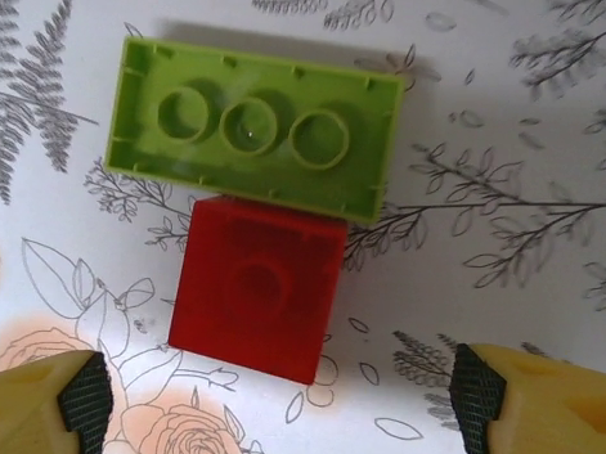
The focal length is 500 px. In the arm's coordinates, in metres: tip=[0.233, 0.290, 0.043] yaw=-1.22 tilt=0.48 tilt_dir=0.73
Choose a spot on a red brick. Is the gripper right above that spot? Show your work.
Red brick: at (259, 290)
Where the gripper would land: (290, 352)
Error right in the image ≈ -0.006 m
Error up in the image ≈ 0.013 m
Image right, in the arm's axes = (cos(yaw), sin(yaw)) = (cos(-1.22), sin(-1.22)) = (0.344, -0.939)
Image up, in the arm's axes = (-sin(yaw), cos(yaw)) = (0.939, 0.344)
Move = error right × image right + error up × image up = -0.006 × (0.344, -0.939) + 0.013 × (0.939, 0.344) = (0.010, 0.010) m
Target = tip + move = (0.233, 0.290) + (0.010, 0.010) = (0.243, 0.300) m
Distance to move = √(0.010² + 0.010²) = 0.014 m
Lined up (within 0.02 m)? 0.014 < 0.02, so yes
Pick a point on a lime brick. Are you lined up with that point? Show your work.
Lime brick: at (252, 142)
Where the gripper would land: (290, 352)
Error right in the image ≈ -0.009 m
Error up in the image ≈ 0.045 m
Image right, in the arm's axes = (cos(yaw), sin(yaw)) = (cos(-1.22), sin(-1.22)) = (0.344, -0.939)
Image up, in the arm's axes = (-sin(yaw), cos(yaw)) = (0.939, 0.344)
Move = error right × image right + error up × image up = -0.009 × (0.344, -0.939) + 0.045 × (0.939, 0.344) = (0.039, 0.024) m
Target = tip + move = (0.233, 0.290) + (0.039, 0.024) = (0.272, 0.314) m
Distance to move = √(0.039² + 0.024²) = 0.046 m
Lined up (within 0.02 m)? 0.046 ≥ 0.02, so no
